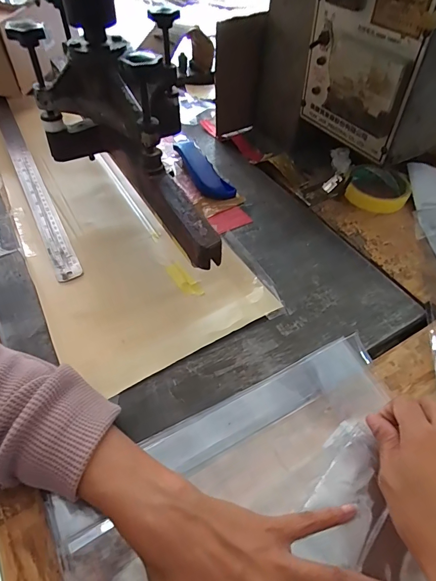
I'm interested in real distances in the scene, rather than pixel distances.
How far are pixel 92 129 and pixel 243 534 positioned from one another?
42.9 centimetres

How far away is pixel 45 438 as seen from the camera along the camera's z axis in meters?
0.236

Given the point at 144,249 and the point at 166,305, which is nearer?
the point at 166,305

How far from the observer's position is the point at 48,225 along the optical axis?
0.450 metres

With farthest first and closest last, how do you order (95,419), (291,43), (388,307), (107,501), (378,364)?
(291,43) > (388,307) > (378,364) > (95,419) > (107,501)

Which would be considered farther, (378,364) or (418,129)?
(418,129)

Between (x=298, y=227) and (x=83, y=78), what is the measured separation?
296 millimetres

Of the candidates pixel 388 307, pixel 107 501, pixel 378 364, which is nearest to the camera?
pixel 107 501

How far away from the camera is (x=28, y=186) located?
1.597 ft

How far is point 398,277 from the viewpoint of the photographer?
0.426m

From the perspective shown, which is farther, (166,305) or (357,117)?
(357,117)

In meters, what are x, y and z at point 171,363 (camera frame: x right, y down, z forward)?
(-0.043, 0.067, 0.332)

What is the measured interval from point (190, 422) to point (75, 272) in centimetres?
21.3

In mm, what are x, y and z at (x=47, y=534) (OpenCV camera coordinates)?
(-120, 171, 252)

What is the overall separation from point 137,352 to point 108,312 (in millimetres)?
56

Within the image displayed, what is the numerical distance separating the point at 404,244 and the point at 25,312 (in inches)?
17.79

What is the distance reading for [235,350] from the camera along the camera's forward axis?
34.9 cm

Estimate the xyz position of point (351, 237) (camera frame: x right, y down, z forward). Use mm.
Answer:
(174, -69, 469)

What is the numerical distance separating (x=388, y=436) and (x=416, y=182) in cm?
39.5

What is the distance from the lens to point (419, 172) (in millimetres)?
521

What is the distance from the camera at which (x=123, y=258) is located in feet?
1.361

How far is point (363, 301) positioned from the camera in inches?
15.62

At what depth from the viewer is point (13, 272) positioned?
394 mm
